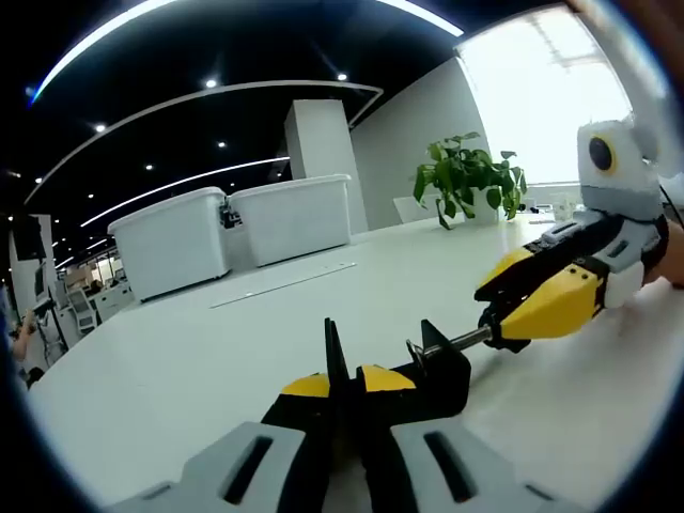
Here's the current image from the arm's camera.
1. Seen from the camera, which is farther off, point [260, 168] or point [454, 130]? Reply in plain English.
My answer is point [260, 168].
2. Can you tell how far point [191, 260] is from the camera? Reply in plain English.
Maybe 1.8ft.
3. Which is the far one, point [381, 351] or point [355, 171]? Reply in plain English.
I'd go with point [355, 171].
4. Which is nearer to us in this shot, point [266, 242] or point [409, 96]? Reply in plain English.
That would be point [266, 242].
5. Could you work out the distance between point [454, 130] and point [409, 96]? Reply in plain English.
About 3.3ft, straight-line.
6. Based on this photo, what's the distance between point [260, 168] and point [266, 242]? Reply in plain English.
Estimated: 16.3ft.
